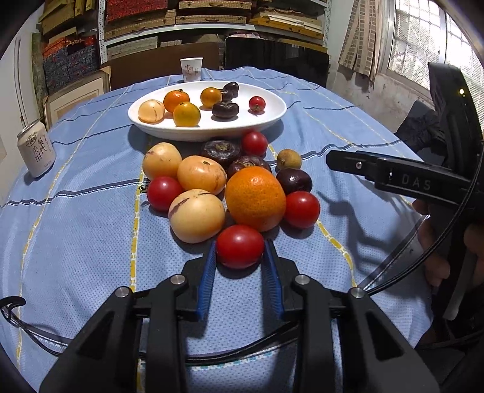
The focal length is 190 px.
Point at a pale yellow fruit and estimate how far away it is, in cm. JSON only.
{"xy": [197, 218], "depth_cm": 11.8}
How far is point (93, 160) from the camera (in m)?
0.203
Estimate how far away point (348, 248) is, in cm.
13.1
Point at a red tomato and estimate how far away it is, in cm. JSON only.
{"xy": [240, 245], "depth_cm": 10.9}
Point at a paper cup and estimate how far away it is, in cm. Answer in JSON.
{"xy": [191, 69], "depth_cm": 45.5}
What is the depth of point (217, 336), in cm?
8.7
